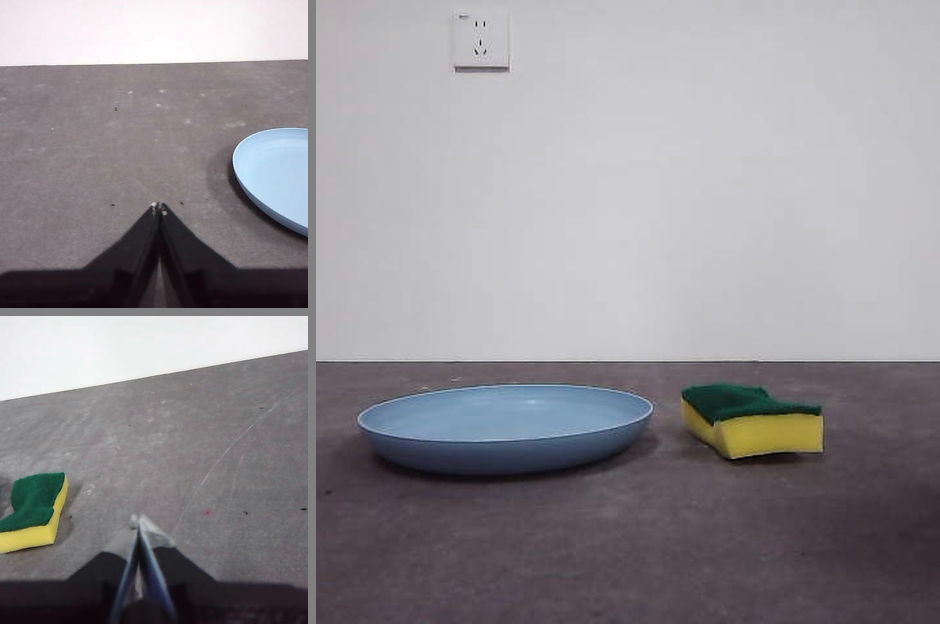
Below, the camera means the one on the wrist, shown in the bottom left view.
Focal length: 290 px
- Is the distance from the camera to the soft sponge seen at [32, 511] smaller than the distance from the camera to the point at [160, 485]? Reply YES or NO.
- YES
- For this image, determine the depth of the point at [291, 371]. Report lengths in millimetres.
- 597 mm
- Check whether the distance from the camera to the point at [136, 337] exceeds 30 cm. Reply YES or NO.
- YES
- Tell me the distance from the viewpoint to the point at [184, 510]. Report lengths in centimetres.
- 31.7 cm
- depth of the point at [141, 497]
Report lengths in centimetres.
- 34.8 cm
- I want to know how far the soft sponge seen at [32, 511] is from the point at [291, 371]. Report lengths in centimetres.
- 55.4 cm
